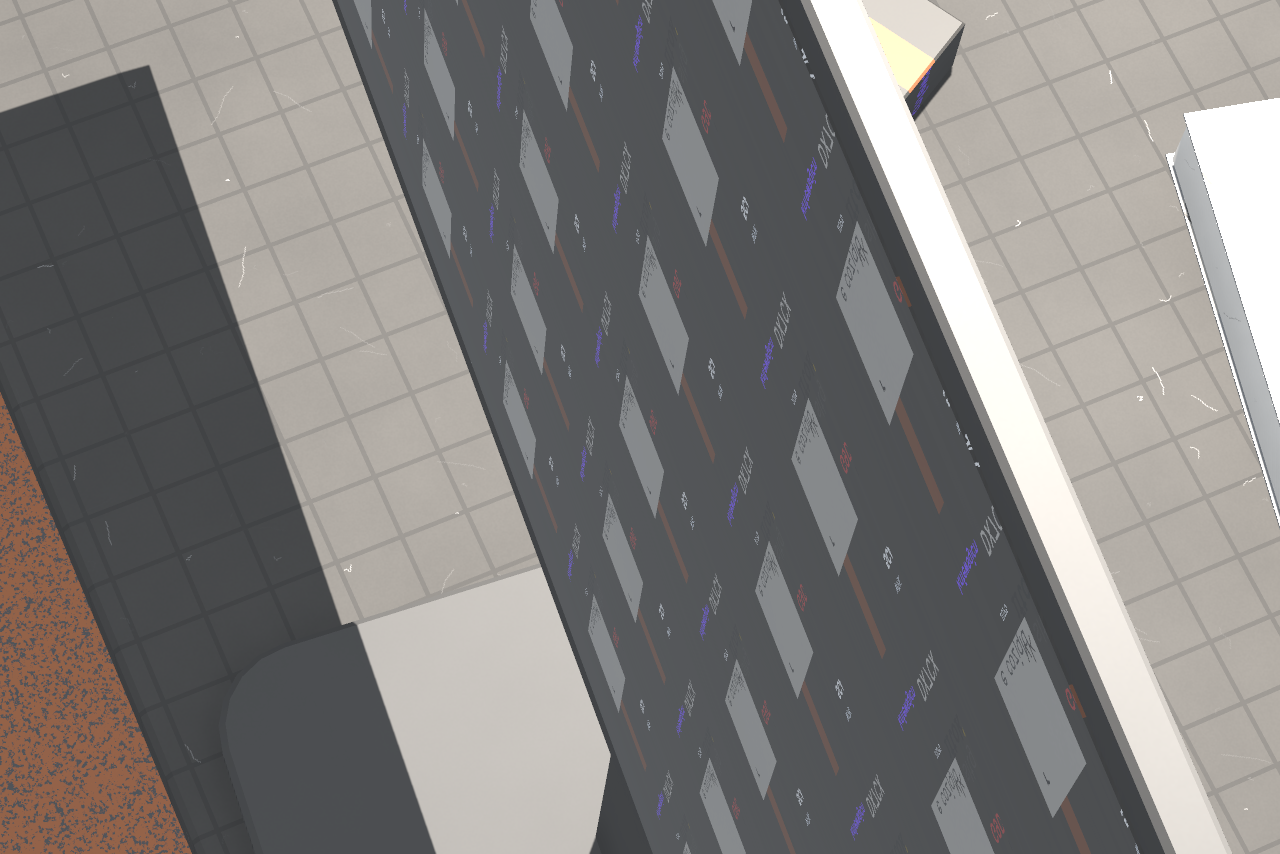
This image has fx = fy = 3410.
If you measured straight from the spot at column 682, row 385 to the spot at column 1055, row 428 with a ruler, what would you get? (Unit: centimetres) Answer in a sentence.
The straight-line distance between the spot at column 682, row 385 and the spot at column 1055, row 428 is 42.3 cm.
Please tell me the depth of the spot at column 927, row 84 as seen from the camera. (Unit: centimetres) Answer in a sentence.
The spot at column 927, row 84 has a depth from the camera of 104.7 cm.
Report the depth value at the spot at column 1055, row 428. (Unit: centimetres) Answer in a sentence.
The camera is separated from the spot at column 1055, row 428 by 101.9 cm.
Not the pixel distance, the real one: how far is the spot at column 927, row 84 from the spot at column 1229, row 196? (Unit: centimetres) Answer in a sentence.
The segment joining the spot at column 927, row 84 and the spot at column 1229, row 196 has a length of 9.8 cm.
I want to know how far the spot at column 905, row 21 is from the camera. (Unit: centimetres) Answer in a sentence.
Seen from the camera, the spot at column 905, row 21 lies at a depth of 103.9 cm.
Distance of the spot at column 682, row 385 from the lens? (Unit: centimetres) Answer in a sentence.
The spot at column 682, row 385 appears at a camera distance of 61.2 cm.
